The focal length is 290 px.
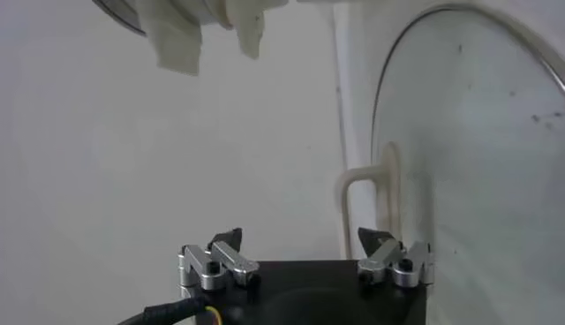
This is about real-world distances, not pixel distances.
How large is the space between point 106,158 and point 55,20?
0.279 metres

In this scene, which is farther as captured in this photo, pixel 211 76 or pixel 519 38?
pixel 211 76

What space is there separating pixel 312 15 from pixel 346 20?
0.133 m

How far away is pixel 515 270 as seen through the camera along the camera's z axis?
138mm

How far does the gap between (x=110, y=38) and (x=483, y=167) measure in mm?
651

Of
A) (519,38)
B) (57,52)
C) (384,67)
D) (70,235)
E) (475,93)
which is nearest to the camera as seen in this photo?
(519,38)

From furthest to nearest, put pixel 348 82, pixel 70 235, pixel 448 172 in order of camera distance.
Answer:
1. pixel 70 235
2. pixel 348 82
3. pixel 448 172

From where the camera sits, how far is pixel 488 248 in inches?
6.11

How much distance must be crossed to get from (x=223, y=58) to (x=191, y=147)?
188 mm

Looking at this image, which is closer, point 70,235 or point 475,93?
point 475,93

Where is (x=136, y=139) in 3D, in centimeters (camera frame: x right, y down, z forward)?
(-30.5, -5.4, 59.1)

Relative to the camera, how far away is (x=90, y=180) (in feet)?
2.000

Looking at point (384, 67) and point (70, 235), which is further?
point (70, 235)

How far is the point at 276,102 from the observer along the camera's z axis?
57.0cm

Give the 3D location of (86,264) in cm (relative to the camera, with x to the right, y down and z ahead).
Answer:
(-44.7, 22.3, 64.7)

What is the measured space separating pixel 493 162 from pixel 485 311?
8.8 centimetres

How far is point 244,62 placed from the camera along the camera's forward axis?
1.836ft

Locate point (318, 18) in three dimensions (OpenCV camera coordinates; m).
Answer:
(0.062, -0.273, 0.541)

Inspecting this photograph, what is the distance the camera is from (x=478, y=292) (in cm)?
17.0

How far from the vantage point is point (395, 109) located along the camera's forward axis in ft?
0.855

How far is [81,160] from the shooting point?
60.3cm

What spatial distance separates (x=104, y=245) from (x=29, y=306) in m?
0.247

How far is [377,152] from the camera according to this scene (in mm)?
320
